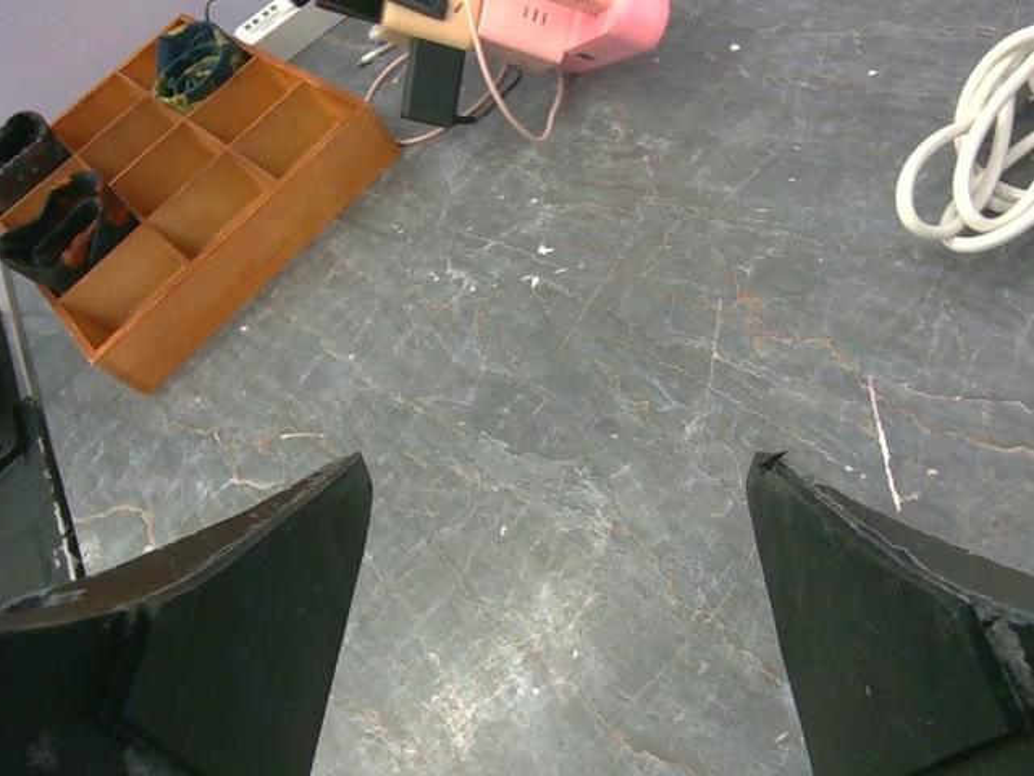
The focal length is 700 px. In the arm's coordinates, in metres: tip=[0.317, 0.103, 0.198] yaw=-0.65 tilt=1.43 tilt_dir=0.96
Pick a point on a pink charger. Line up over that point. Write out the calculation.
Pink charger: at (575, 36)
Going straight down, the gripper lands at: (679, 642)
Offset right in the picture ≈ -0.029 m
Offset up in the picture ≈ 0.359 m
Picture right, in the arm's axes = (cos(yaw), sin(yaw)) = (cos(-0.65), sin(-0.65)) = (0.796, -0.605)
Picture up, in the arm's axes = (-sin(yaw), cos(yaw)) = (0.605, 0.796)
Move = offset right * picture right + offset up * picture up = -0.029 * (0.796, -0.605) + 0.359 * (0.605, 0.796) = (0.194, 0.303) m
New position = tip + move = (0.317, 0.103) + (0.194, 0.303) = (0.511, 0.406) m
Distance to move = sqrt(0.194^2 + 0.303^2) = 0.360 m
Already lined up (within 0.02 m)? 0.360 >= 0.02, so no
